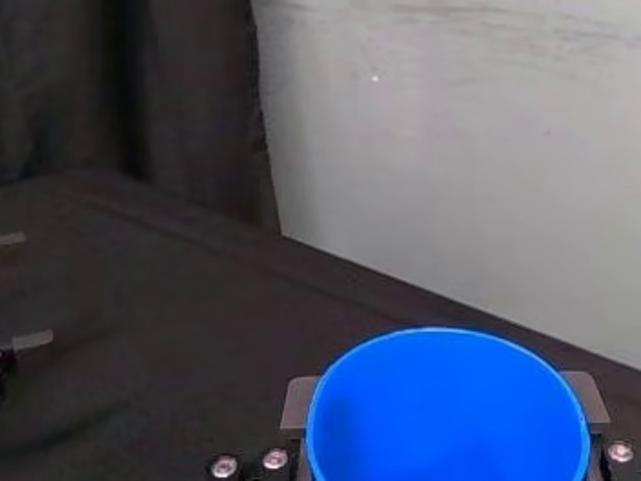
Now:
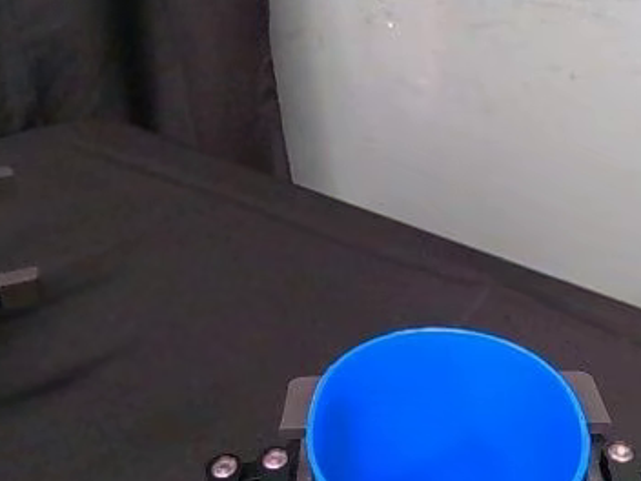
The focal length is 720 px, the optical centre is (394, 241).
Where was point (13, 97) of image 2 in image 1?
[10, 149]
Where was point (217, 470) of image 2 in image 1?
on the gripper
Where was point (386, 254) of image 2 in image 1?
[373, 307]
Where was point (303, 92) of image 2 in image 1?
[290, 140]
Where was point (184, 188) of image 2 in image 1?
[178, 240]
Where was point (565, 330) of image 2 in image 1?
hidden
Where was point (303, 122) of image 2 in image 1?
[290, 169]
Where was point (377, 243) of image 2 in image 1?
[364, 296]
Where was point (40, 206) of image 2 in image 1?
[38, 258]
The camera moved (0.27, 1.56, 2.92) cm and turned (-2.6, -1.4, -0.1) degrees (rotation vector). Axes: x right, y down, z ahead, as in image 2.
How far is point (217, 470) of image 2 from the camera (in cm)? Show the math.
Match in image 1: it moves with the camera, so can't triangulate
Depth by eye ≈ 15.7 cm
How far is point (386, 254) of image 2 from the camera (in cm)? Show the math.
Match in image 1: (373, 307)
Lens distortion: small
Without the rotation = (373, 307) rotated by (2.6, 1.4, 0.1) degrees = (391, 274)
Disparity in y = 274 - 254 = 20 px
Pixels from centre = 274 - 241 = 33 px
Depth = (focal length × move down - pixels from centre × move ahead) / disparity = (720 × 1.56 - 33 × 2.92) / 20 = (1123.2 - 96.36) / 20 = 1026.84 / 20 = 51.3 cm
